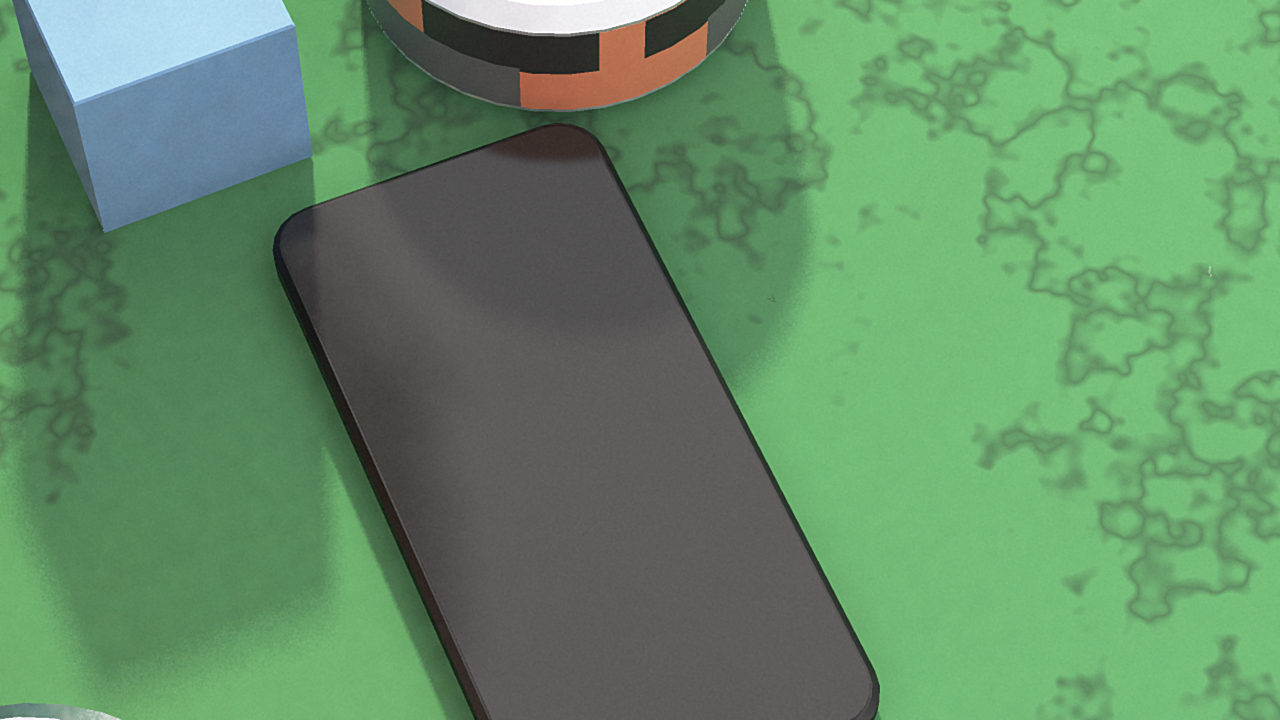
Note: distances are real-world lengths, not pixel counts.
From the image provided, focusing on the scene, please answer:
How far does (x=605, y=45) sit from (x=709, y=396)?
0.076m

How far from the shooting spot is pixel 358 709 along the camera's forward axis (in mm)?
584

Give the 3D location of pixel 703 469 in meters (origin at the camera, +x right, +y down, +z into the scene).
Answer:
(0.012, 0.021, 0.602)

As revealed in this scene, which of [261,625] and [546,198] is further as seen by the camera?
[546,198]

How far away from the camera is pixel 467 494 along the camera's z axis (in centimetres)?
59.8

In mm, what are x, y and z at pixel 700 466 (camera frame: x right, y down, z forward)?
(12, 20, 602)

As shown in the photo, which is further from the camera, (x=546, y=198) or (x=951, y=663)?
(x=546, y=198)

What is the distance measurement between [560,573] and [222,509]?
6.8 cm

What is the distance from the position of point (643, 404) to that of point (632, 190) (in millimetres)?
56

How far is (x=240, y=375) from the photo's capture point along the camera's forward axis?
24.42 inches

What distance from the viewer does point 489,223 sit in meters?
0.629

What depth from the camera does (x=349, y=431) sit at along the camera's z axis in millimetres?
608

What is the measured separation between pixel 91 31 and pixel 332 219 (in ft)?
0.199

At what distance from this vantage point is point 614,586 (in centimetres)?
58.9

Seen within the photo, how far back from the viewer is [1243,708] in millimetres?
587

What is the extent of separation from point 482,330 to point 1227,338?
14.8 cm

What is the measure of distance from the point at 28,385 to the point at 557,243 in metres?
0.108

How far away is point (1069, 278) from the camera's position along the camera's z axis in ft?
2.081

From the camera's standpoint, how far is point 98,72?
0.602m

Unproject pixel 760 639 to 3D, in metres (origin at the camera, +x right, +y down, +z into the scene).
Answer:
(0.022, 0.052, 0.584)
